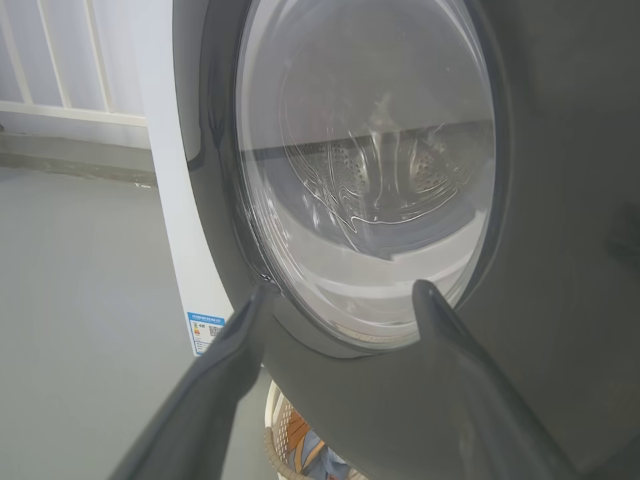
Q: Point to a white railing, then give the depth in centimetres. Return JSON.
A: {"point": [57, 68], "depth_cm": 118.7}
